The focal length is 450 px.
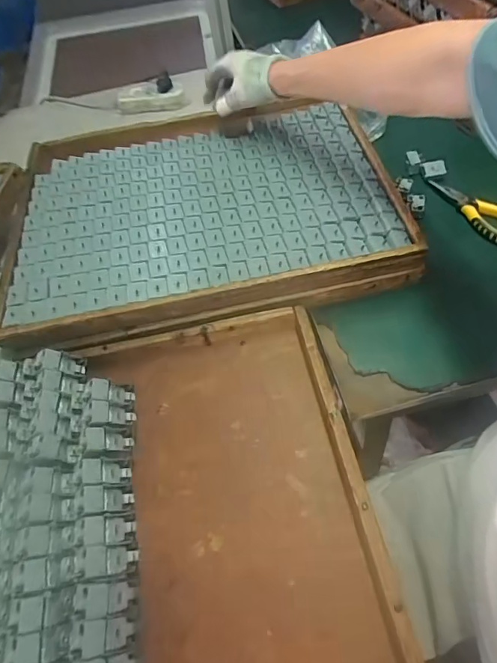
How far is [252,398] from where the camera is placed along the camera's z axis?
498 millimetres

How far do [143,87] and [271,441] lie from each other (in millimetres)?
709

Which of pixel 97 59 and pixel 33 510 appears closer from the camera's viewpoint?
pixel 33 510

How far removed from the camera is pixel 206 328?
1.699 feet

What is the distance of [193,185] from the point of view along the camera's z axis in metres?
0.607

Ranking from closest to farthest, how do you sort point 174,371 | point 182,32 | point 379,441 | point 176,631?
point 176,631
point 174,371
point 379,441
point 182,32

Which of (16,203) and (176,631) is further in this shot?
(16,203)

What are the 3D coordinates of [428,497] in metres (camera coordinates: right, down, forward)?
(0.181, 0.167, 0.453)

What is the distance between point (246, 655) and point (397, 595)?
0.129m

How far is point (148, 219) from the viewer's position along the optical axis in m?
0.582

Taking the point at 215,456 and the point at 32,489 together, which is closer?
the point at 32,489

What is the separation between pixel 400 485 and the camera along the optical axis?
0.467 metres

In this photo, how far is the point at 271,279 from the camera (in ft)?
1.653

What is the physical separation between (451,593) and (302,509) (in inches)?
6.23

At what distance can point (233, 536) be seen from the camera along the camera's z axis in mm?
418

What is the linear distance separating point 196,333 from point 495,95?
0.358m

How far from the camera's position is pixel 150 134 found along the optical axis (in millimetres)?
701

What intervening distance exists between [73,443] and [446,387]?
0.381 meters

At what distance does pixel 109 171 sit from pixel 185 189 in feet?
0.415

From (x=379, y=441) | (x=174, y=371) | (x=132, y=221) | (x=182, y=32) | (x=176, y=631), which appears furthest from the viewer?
(x=182, y=32)

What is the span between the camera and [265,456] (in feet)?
1.501

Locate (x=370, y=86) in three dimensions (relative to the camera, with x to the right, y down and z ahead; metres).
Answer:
(0.124, -0.249, 0.448)

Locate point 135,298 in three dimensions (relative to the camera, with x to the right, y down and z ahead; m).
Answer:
(-0.126, -0.038, 0.512)
